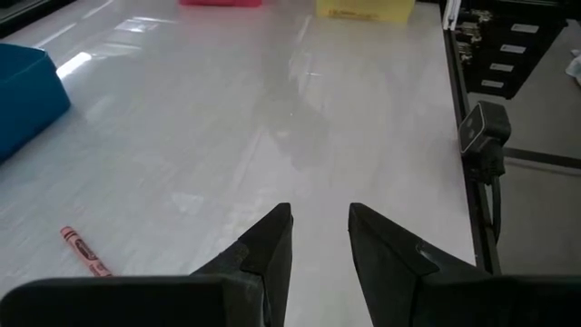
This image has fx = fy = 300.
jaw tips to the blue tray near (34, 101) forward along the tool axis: 221 millimeters.
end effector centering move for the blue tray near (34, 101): Left: 289 millimeters, then up: 16 millimeters.
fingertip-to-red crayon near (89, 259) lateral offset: Left: 177 millimeters.
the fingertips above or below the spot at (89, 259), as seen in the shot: Above.
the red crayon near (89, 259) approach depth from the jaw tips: 101 millimeters.
